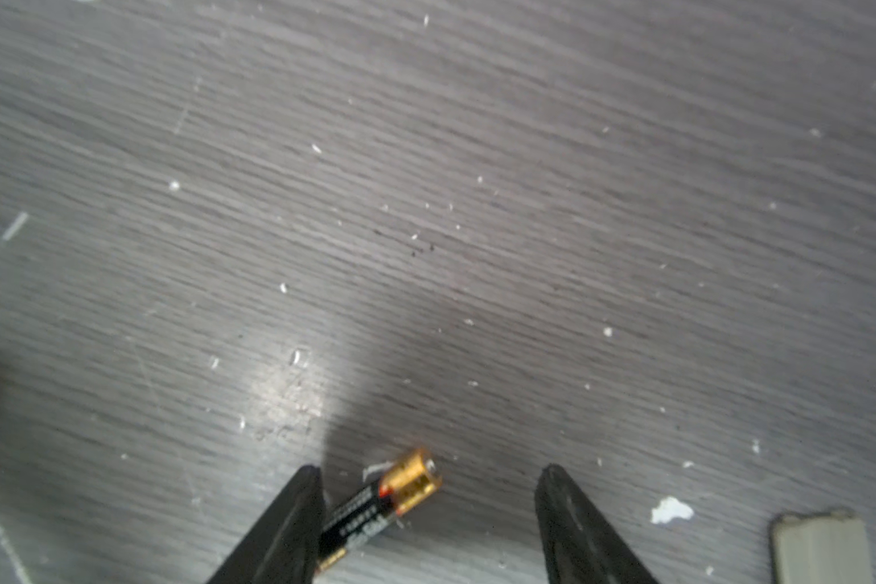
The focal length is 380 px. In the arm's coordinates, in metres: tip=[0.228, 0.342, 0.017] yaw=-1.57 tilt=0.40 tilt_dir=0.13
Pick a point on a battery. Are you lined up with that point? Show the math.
Battery: at (378, 505)
Spot straight below the gripper: (427, 483)
Gap right in the image ≈ -0.012 m
Gap up in the image ≈ -0.004 m
Image right, in the arm's axes = (cos(yaw), sin(yaw)) = (cos(-1.57), sin(-1.57)) = (0.001, -1.000)
Image up, in the arm's axes = (-sin(yaw), cos(yaw)) = (1.000, 0.001)
Move = gap right × image right + gap up × image up = -0.012 × (0.001, -1.000) + (-0.004) × (1.000, 0.001) = (-0.004, 0.012) m
New position = tip + move = (0.228, 0.342) + (-0.004, 0.012) = (0.224, 0.354) m
Distance to move = √((-0.004)² + 0.012²) = 0.013 m
Lined up (within 0.02 m)? 0.013 < 0.02, so yes
